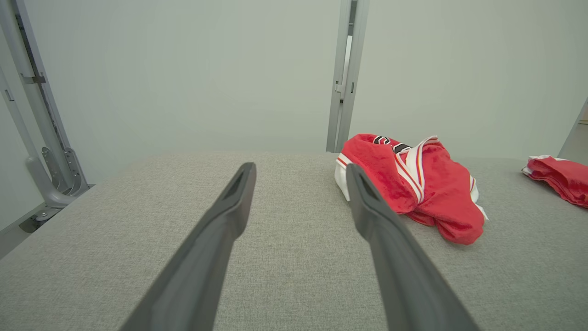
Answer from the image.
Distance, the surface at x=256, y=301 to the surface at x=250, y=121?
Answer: 66.4cm
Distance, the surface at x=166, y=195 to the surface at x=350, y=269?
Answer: 29.7cm
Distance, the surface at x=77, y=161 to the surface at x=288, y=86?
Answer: 87.5cm
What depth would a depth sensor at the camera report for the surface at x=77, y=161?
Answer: 84.7cm
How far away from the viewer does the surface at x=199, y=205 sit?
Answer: 33.3cm
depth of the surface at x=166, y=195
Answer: 35.8cm
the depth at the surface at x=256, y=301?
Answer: 21.8cm
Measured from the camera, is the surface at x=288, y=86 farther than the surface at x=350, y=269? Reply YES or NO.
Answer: YES
